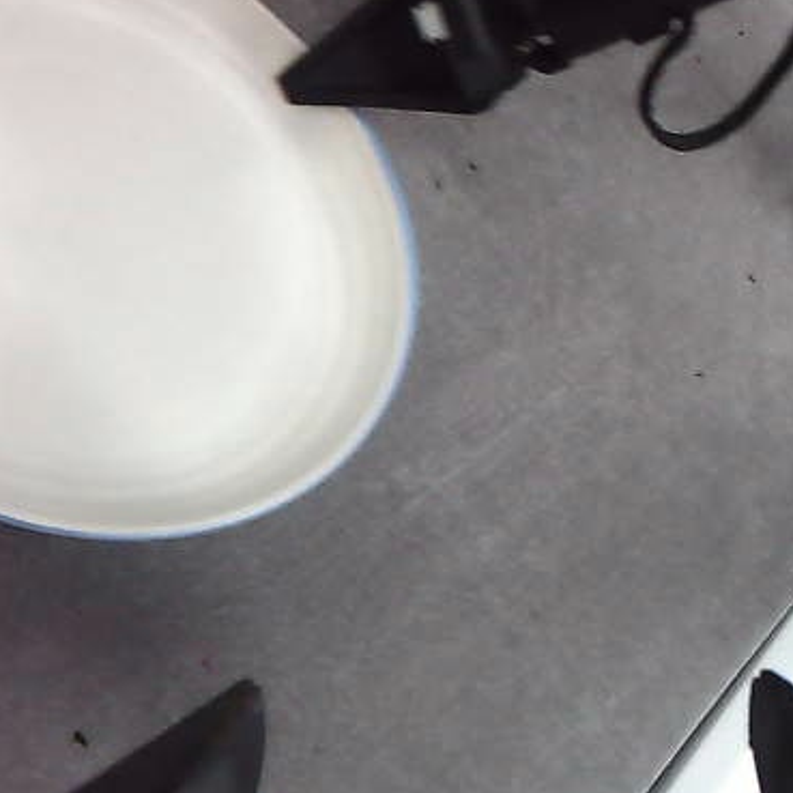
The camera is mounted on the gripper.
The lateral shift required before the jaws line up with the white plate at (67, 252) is 13 centimetres left.
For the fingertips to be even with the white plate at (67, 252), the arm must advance 19 centimetres.
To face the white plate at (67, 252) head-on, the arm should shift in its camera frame up.
